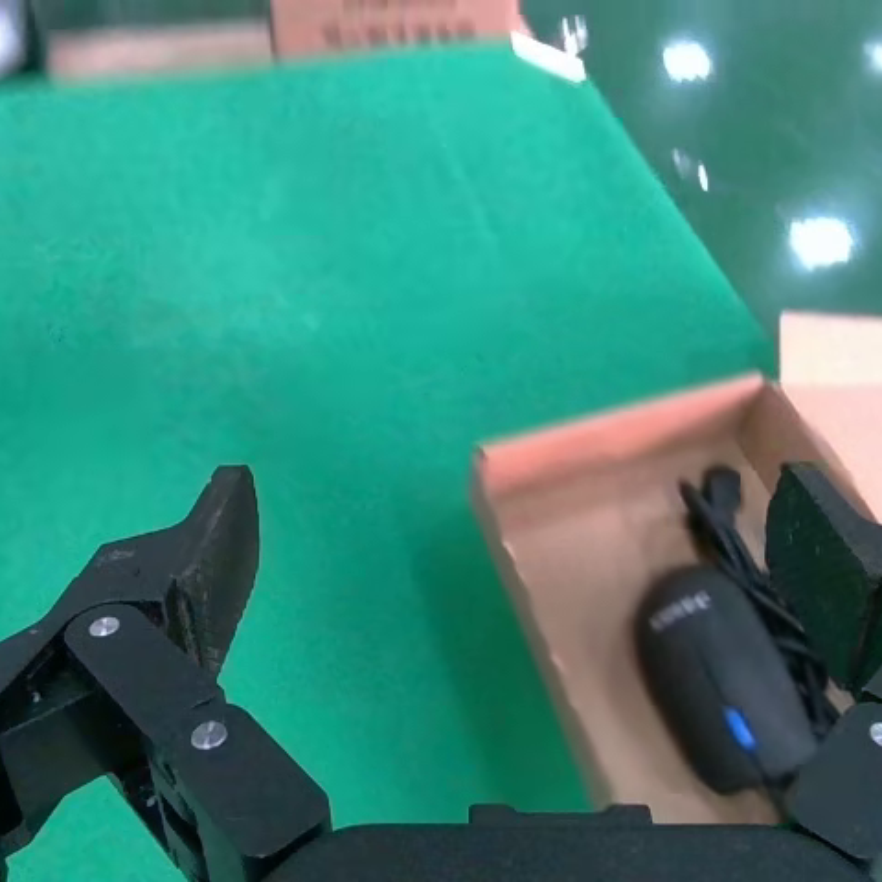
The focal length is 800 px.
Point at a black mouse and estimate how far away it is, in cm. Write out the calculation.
Pixel: (712, 666)
Endpoints: (662, 577), (776, 785)
Apparent size = sqrt((776 - 662)^2 + (785 - 577)^2) = 237 px
Real size: about 10.1 cm
Depth = focal length * real size / apparent size = 800 * 10.1 / 237 = 34.1 cm
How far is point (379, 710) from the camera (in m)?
0.380
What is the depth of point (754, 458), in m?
0.468
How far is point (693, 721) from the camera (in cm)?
35.9
